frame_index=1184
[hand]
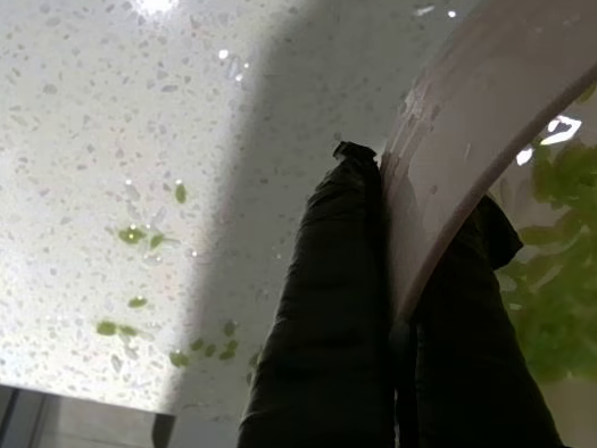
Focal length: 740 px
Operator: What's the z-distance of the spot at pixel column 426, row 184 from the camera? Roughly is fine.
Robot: 0.11 metres.
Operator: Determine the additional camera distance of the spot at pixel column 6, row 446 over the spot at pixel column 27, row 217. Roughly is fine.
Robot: Roughly 0.96 metres farther from the camera.
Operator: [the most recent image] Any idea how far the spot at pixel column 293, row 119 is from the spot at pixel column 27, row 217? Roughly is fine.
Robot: Around 0.12 metres.
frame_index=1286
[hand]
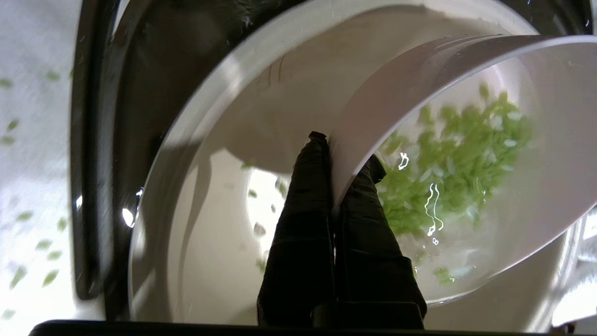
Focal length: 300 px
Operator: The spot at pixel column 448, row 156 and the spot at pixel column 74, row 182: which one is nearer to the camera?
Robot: I'd say the spot at pixel column 448, row 156.
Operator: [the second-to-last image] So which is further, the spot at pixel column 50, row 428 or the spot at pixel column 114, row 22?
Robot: It would be the spot at pixel column 50, row 428.
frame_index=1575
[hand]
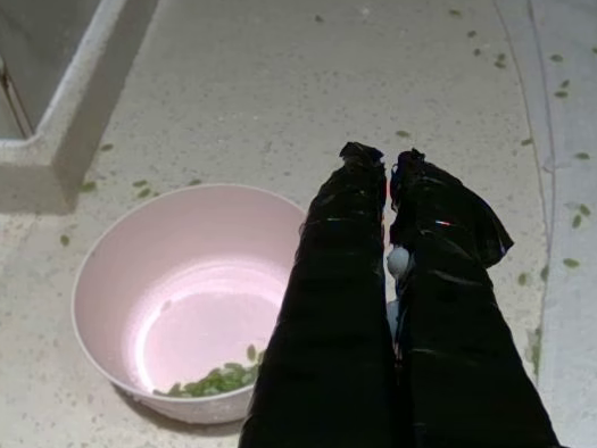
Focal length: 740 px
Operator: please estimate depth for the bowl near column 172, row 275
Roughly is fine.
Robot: The depth is 0.39 metres.
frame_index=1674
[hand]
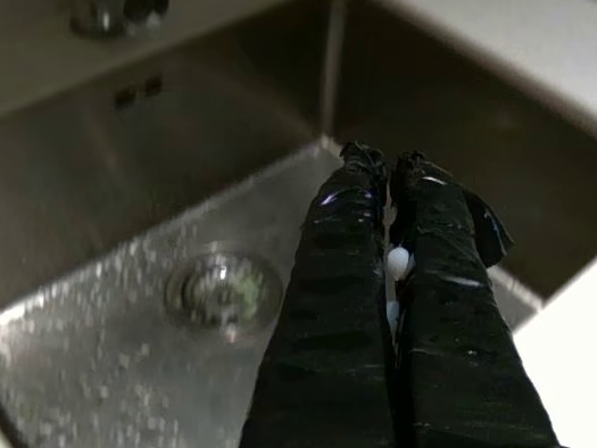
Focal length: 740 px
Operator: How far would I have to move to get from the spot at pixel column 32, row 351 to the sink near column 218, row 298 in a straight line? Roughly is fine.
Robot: That's roughly 0.18 metres.
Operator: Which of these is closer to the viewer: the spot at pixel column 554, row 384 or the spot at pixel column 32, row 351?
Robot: I'd say the spot at pixel column 554, row 384.
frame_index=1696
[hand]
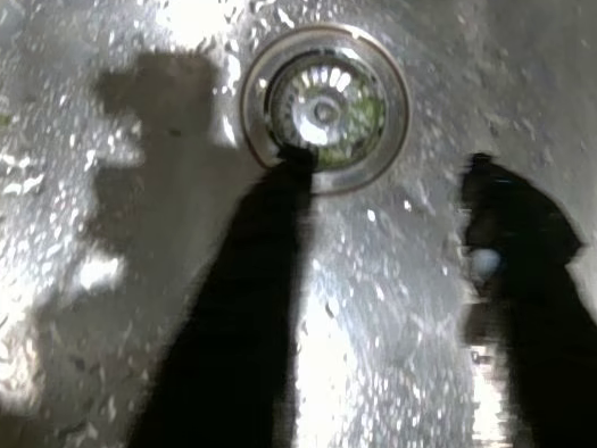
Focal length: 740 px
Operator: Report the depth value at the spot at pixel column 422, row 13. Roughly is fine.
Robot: It's roughly 0.53 metres from the lens.
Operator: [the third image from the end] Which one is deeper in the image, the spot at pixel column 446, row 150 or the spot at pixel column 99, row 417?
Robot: The spot at pixel column 446, row 150 is more distant.
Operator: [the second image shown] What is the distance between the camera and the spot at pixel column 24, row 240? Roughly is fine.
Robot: The spot at pixel column 24, row 240 sits about 0.25 metres away.
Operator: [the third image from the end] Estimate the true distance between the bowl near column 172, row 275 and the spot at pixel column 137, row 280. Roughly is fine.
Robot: Straight line: 0.02 metres.
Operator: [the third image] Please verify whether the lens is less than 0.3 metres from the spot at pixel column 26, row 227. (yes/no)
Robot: No.
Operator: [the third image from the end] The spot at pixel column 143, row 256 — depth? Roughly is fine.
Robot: The depth is 0.38 metres.
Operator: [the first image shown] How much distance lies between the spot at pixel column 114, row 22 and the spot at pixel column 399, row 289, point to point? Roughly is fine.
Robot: 0.21 metres or so.
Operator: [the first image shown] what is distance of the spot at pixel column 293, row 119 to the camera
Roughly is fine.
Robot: That's 0.31 metres.
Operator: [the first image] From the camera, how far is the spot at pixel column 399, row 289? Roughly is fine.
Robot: The camera is 0.10 metres from the spot at pixel column 399, row 289.
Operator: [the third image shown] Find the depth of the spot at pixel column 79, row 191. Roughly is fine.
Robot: The camera is 0.44 metres from the spot at pixel column 79, row 191.
